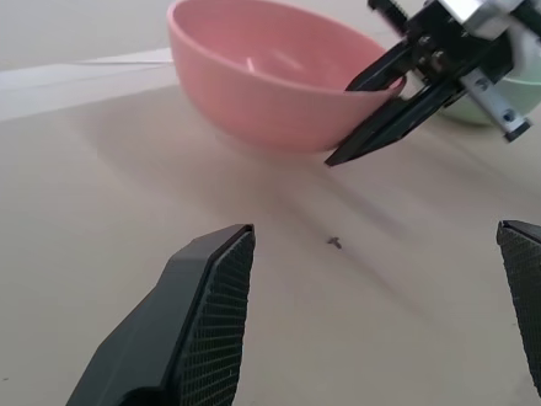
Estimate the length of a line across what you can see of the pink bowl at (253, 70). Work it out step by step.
Real size ~ 11.5 cm
Opposite edges: (172, 50), (383, 103)
Size in the image = sqrt((383 - 172)**2 + (103 - 50)**2) = 218 px
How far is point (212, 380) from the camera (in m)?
0.071
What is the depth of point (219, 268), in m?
0.078
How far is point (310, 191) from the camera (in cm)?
29.0
